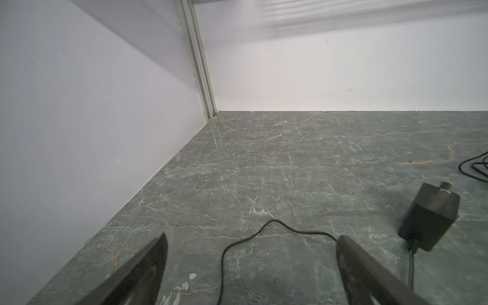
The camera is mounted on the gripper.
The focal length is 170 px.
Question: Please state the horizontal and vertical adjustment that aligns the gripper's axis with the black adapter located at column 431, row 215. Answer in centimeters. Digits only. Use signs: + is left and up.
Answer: (-16, -3)

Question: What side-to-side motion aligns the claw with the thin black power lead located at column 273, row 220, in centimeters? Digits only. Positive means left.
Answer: -3

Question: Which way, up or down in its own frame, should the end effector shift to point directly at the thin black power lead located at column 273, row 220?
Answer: down

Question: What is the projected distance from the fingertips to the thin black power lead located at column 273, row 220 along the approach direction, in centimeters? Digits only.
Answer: 9

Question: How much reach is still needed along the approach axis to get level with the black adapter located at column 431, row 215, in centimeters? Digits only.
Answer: 5

